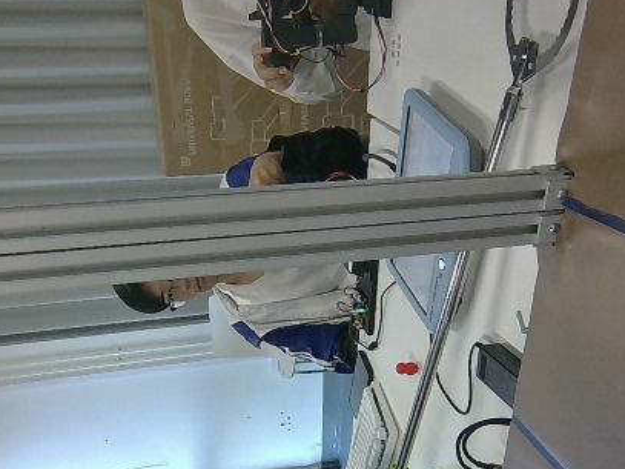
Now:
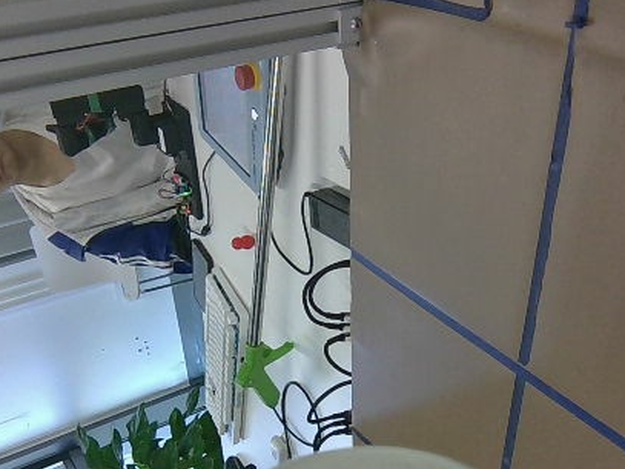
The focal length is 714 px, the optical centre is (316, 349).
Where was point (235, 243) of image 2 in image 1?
[399, 367]
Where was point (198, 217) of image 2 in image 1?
[369, 332]
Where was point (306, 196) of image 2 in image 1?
[476, 345]
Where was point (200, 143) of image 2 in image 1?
[384, 270]
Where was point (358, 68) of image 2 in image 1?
[550, 265]
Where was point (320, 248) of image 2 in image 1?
[481, 397]
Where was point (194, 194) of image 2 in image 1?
[369, 312]
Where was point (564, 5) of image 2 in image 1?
out of view
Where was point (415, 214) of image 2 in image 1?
[581, 403]
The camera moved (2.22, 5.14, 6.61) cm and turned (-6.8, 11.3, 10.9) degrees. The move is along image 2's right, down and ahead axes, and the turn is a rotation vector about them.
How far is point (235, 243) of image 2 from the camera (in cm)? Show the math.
In image 1: (399, 367)
Lens distortion: small
Corrected for the turn = (399, 367) rotated by (6.8, -11.3, -10.9) degrees = (252, 280)
Disparity in y = 280 - 243 = 37 px
Pixels from centre = 280 - 349 = -69 px
Depth = (focal length * move down - pixels from centre * move ahead) / disparity = (714 * 5.14 - (-69) * 6.61) / 37 = (3669.96 - (-456.09)) / 37 = 4126.05 / 37 = 111.5 cm
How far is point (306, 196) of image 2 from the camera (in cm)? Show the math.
In image 1: (476, 345)
Lens distortion: small
Corrected for the turn = (476, 345) rotated by (6.8, -11.3, -10.9) degrees = (323, 245)
Disparity in y = 245 - 196 = 49 px
Pixels from centre = 245 - 349 = -104 px
Depth = (focal length * move down - pixels from centre * move ahead) / disparity = (714 * 5.14 - (-104) * 6.61) / 49 = (3669.96 - (-687.44)) / 49 = 4357.4 / 49 = 88.9 cm
